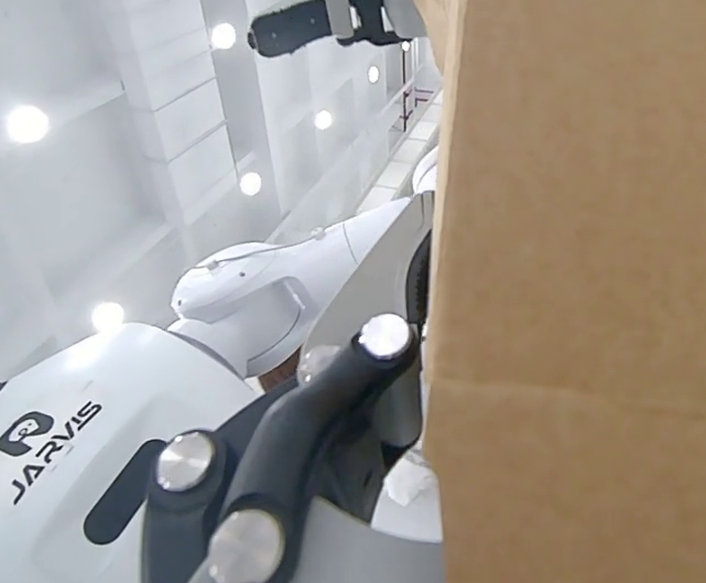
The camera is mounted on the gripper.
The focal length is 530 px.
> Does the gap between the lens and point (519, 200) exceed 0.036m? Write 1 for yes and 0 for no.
1
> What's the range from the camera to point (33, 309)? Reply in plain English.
Roughly 4.39m from the viewpoint.
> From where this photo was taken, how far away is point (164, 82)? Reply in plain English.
Approximately 4.65m.
